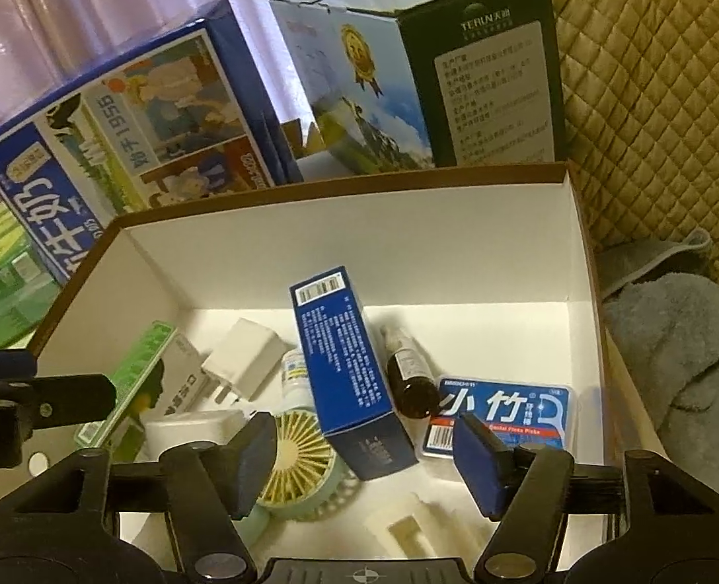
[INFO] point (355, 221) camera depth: 13 in.
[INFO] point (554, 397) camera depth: 10 in.
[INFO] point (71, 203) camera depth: 17 in.
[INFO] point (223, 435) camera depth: 11 in.
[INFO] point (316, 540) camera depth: 10 in.
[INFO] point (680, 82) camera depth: 18 in.
